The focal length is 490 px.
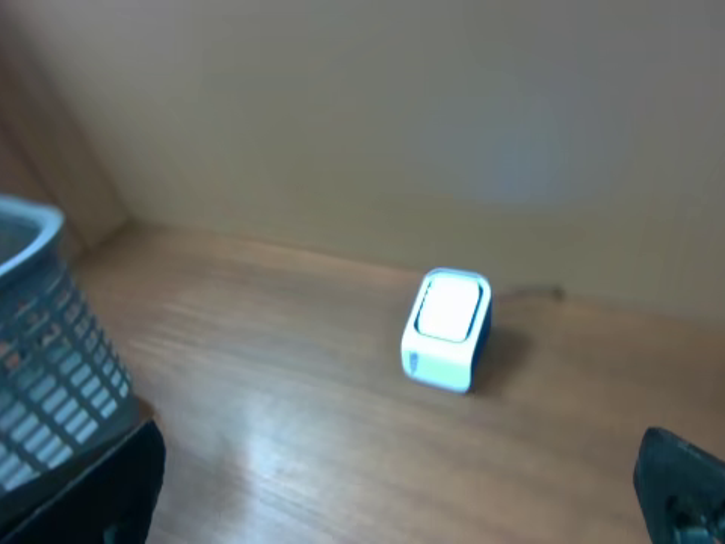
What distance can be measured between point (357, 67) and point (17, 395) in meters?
0.507

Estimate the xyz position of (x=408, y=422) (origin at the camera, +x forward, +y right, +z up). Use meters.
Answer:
(0.573, 0.055, -0.177)

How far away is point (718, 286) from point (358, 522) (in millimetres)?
483

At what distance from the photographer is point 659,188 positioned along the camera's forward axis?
0.500 meters

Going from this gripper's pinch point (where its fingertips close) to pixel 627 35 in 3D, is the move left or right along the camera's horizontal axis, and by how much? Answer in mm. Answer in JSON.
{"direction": "right", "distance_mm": 235}

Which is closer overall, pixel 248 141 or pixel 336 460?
pixel 336 460

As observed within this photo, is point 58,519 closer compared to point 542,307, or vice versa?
point 58,519

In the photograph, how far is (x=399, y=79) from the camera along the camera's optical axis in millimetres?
570

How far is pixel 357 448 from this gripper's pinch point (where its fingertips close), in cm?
49.7

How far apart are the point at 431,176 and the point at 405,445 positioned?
336 millimetres

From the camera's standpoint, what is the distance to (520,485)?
0.487m

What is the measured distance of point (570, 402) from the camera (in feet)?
1.783

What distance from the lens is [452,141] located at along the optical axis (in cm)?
59.0

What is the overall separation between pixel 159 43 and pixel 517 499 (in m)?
0.752

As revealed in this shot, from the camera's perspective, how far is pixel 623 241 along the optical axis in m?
0.563

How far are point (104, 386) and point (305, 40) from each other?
481 millimetres

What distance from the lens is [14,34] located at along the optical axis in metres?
0.871

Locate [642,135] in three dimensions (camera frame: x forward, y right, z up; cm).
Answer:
(47.5, 28.5, 13.9)

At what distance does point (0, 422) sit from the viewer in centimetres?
50.8

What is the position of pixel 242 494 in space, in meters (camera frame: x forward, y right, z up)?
(0.551, -0.131, -0.246)

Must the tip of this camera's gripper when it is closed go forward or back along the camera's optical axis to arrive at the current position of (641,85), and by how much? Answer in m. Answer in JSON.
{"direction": "forward", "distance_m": 0.352}

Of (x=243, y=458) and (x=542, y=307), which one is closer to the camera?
(x=243, y=458)

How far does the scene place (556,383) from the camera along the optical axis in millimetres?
566

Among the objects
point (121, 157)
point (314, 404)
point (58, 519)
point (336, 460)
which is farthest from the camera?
point (121, 157)

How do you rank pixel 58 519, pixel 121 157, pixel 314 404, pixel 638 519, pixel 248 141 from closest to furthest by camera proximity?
pixel 58 519 < pixel 638 519 < pixel 314 404 < pixel 248 141 < pixel 121 157

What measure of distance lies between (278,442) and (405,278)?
0.310 meters

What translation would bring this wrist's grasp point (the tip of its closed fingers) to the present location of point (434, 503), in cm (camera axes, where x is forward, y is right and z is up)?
(39.9, 6.6, -20.2)
